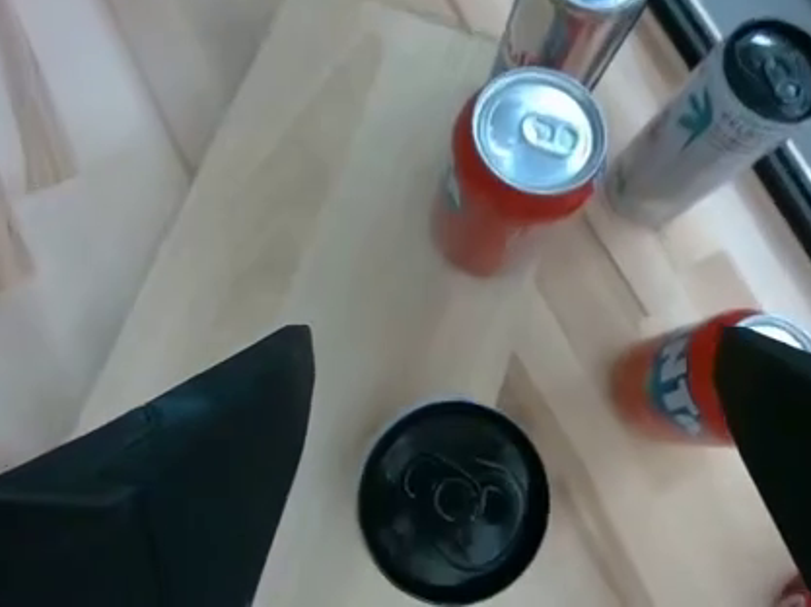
Which direction should the red can at <666, 401> be nudged, left or right, to bring it sideways toward the black-topped can at <456, 479> in the picture?
left

Taking x as the pixel column, increasing rightward, which object would argmin over x return: the black-topped can at <456, 479> or the red can at <666, 401>?
the black-topped can

Turning the image 90 degrees counterclockwise, in which half would the tall can at <757, 88> land, bottom or top?
top

If the image were displayed upside down on a monitor, which of the black-topped can at <456, 479> or the tall can at <757, 88> would a viewer see further up the screen?
the black-topped can

